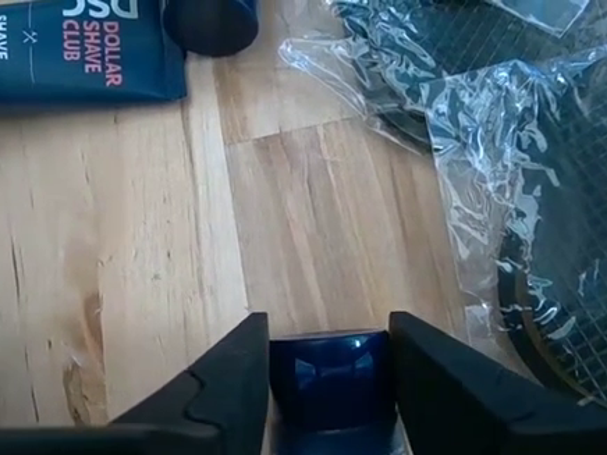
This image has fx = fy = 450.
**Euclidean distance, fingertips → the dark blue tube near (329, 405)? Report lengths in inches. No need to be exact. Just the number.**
1

